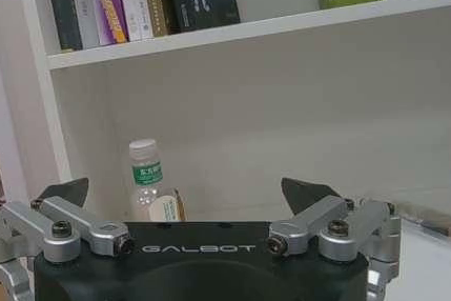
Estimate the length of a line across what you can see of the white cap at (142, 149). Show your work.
Real size: about 3.9 cm
Edges: (129, 149), (157, 149)
Size in the image = 157 - 129 = 28 px
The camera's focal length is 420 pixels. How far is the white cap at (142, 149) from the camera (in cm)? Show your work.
Depth = focal length * real size / size in the image = 420 * 3.9 / 28 = 58.5 cm
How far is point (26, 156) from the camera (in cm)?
84.4
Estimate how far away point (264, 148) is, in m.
0.770
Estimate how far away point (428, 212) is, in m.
0.630
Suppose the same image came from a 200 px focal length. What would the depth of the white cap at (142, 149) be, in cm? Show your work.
Depth = focal length * real size / size in the image = 200 * 3.9 / 28 = 27.9 cm
